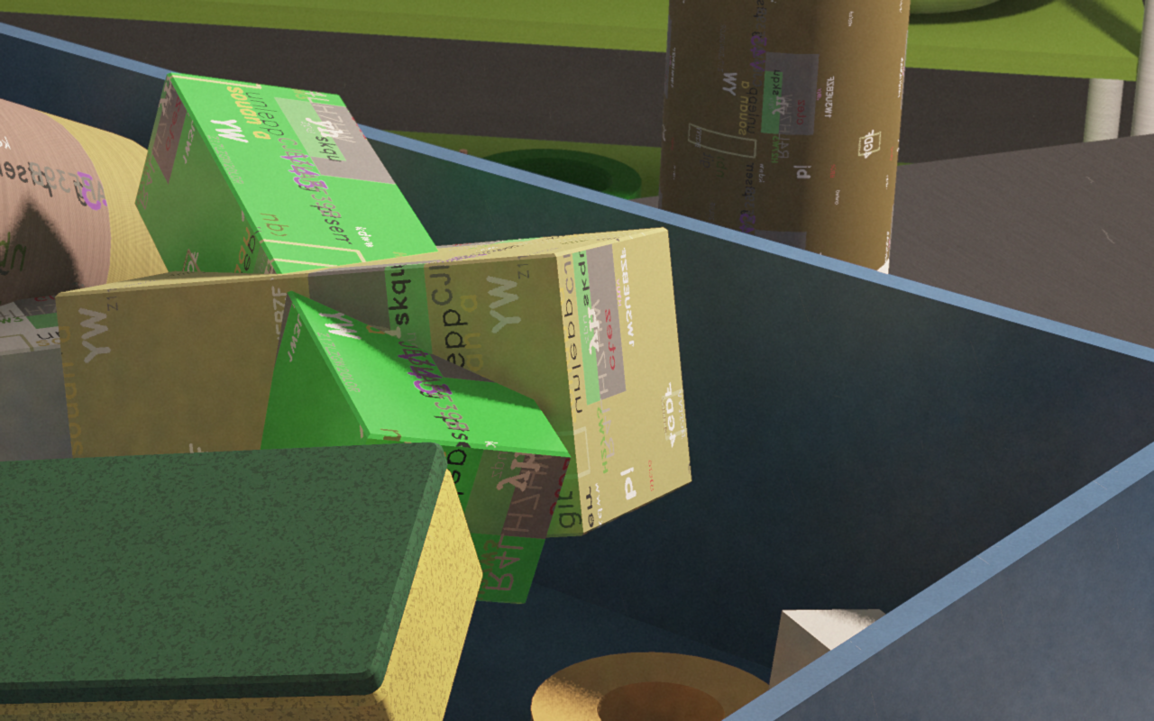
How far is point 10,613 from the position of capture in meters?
0.692

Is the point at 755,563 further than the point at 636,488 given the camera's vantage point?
Yes

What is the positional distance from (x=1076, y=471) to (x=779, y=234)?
0.249 meters

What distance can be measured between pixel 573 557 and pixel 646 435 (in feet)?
0.429

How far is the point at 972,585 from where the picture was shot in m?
0.707

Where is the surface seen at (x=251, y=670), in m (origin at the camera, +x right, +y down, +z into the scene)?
(-0.063, 0.060, 0.664)

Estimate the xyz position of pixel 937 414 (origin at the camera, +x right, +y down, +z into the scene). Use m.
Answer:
(0.091, 0.014, 0.867)

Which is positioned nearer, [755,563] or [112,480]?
[112,480]

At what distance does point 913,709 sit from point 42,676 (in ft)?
0.573

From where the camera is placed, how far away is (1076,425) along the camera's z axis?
2.766 ft

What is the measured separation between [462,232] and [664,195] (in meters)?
0.171

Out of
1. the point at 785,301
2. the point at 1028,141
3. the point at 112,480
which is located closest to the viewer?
the point at 112,480

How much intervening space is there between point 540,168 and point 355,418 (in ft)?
4.755

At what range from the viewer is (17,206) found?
89.9 cm

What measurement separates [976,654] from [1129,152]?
26.27 inches

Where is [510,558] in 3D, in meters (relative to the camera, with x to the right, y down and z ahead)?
(-0.015, 0.044, 0.771)

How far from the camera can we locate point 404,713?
672 millimetres

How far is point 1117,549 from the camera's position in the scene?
0.760 metres

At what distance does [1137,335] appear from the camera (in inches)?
46.09

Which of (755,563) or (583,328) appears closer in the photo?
(583,328)

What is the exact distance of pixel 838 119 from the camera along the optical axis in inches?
42.05

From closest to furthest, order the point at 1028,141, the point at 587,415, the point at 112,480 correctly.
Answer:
the point at 112,480
the point at 587,415
the point at 1028,141

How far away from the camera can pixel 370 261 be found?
0.825 metres
